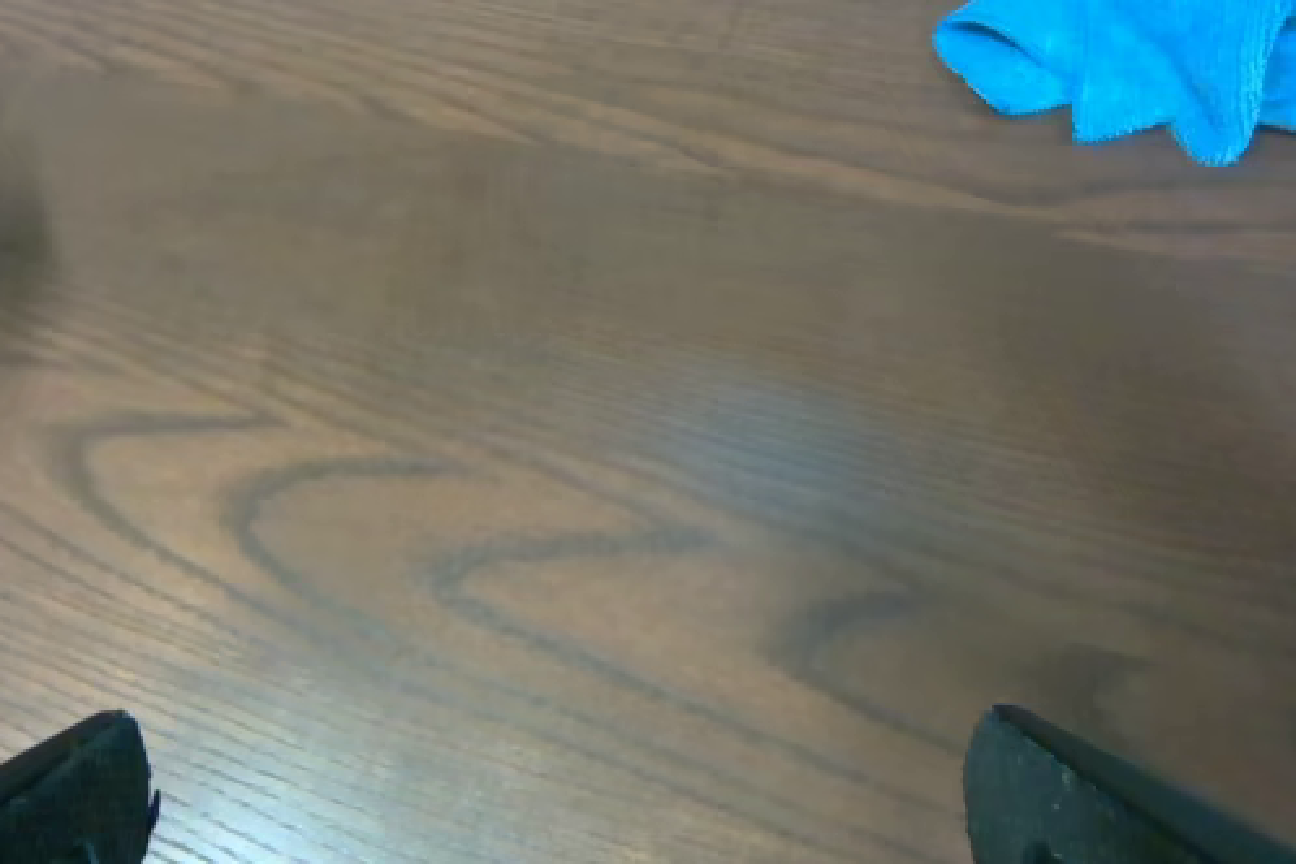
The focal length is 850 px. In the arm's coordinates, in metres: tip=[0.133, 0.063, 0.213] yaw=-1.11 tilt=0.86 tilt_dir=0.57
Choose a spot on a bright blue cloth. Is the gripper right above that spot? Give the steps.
Bright blue cloth: at (1195, 66)
Going straight down, the gripper lands at: (627, 826)
Offset right in the picture ≈ 0.254 m
Offset up in the picture ≈ 0.300 m
Picture right, in the arm's axes = (cos(yaw), sin(yaw)) = (cos(-1.11), sin(-1.11)) = (0.445, -0.896)
Picture up, in the arm's axes = (-sin(yaw), cos(yaw)) = (0.896, 0.445)
Move = offset right × picture right + offset up × picture up = 0.254 × (0.445, -0.896) + 0.300 × (0.896, 0.445) = (0.382, -0.094) m
Target = tip + move = (0.133, 0.063) + (0.382, -0.094) = (0.515, -0.031) m
Length of the move = √(0.382² + (-0.094)²) = 0.393 m
Lined up (within 0.02 m)? 0.393 ≥ 0.02, so no
